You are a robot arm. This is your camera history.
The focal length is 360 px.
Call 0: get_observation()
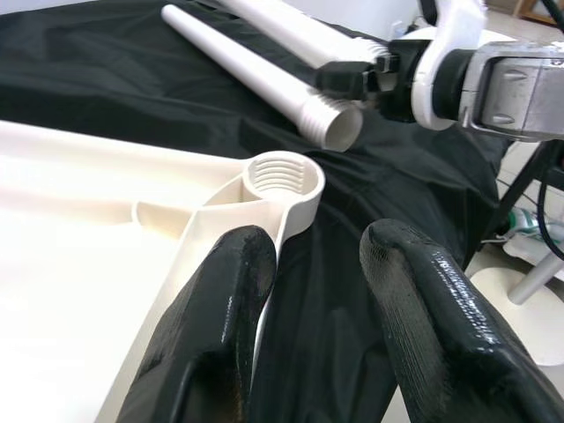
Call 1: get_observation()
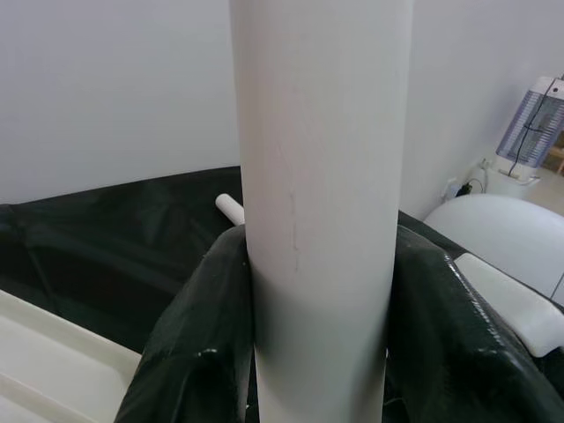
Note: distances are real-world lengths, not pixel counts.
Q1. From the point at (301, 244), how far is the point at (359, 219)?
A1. 1.1 cm

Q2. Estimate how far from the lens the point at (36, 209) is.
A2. 41.6 cm

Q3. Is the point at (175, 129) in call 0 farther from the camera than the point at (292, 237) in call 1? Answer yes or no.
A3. Yes

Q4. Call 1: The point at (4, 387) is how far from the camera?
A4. 25.5 cm

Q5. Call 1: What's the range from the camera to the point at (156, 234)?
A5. 45.4 cm

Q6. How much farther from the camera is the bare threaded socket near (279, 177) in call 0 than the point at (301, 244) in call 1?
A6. 17.4 cm

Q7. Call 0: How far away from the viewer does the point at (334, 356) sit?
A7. 19.0 cm

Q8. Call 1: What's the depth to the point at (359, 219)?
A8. 6.5 cm

